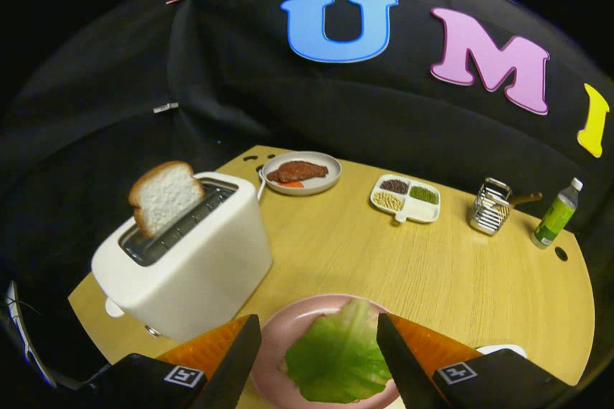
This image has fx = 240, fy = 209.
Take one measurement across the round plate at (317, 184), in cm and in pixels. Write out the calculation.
Physical size ~ 20.0 cm
Edges: (263, 173), (340, 173)
Apparent size = 340 - 263 = 77 px
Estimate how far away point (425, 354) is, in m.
0.09
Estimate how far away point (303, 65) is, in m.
0.52
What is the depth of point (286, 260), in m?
0.39
